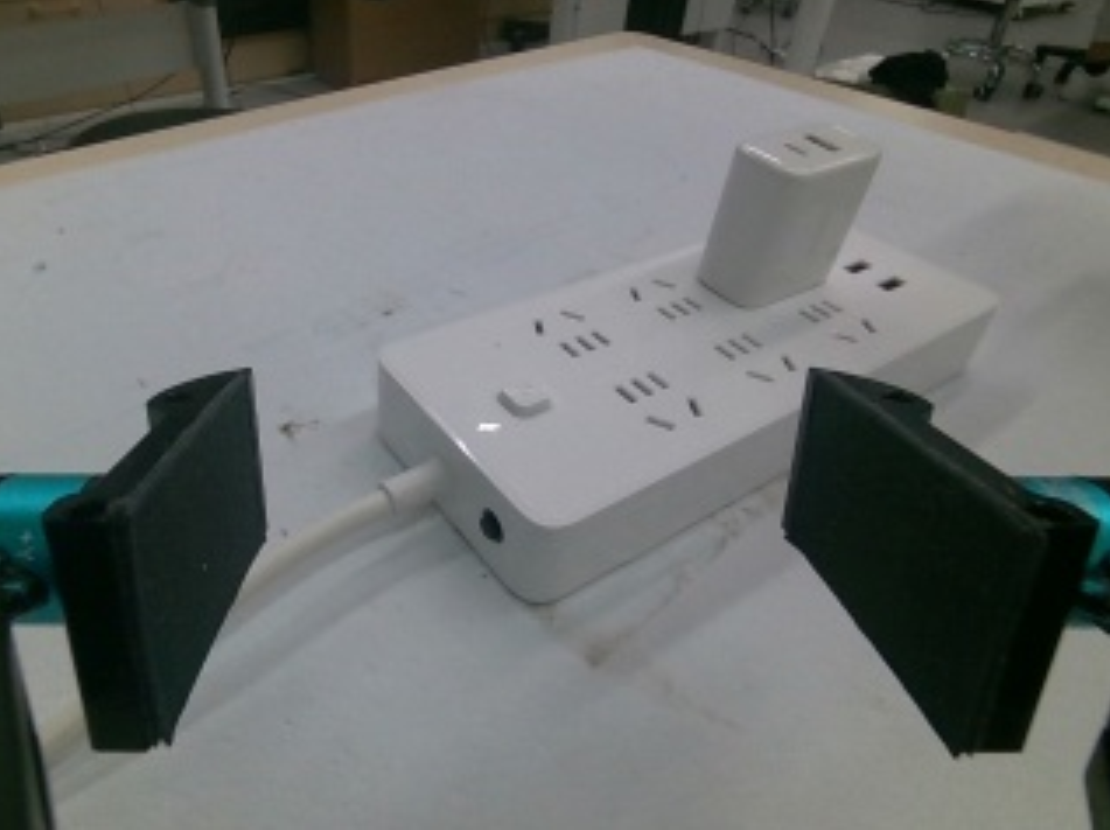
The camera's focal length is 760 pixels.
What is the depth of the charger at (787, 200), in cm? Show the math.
Actual span ≈ 6.2 cm
Edge pixels: (740, 308), (820, 128)
Span in the image = √((820 − 740)² + (308 − 128)²) = 197 px
Distance = focal length × actual span ÷ span in the image = 760 × 6.2 ÷ 197 = 23.9 cm
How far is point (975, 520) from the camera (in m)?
0.07
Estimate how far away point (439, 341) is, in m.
0.23
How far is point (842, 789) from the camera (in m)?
0.16
